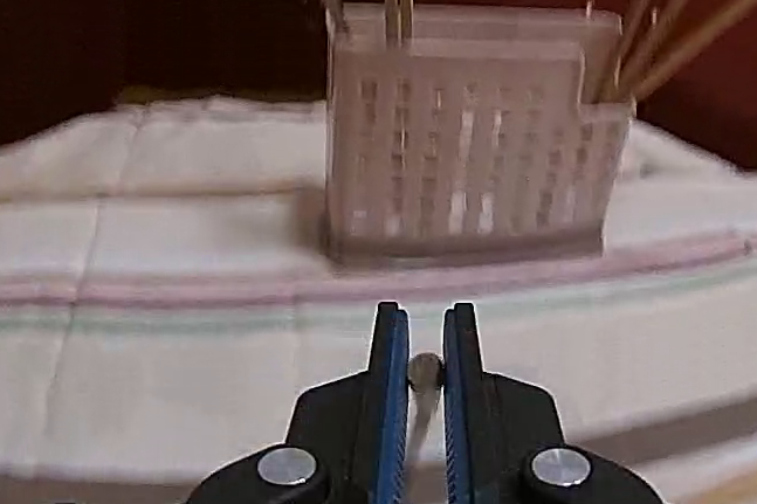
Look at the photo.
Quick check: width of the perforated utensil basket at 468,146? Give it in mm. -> About 179 mm
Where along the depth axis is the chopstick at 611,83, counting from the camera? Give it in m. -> About 0.431 m
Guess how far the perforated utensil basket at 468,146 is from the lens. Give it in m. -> About 0.408 m
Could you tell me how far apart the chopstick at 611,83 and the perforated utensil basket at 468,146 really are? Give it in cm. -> About 10.0 cm
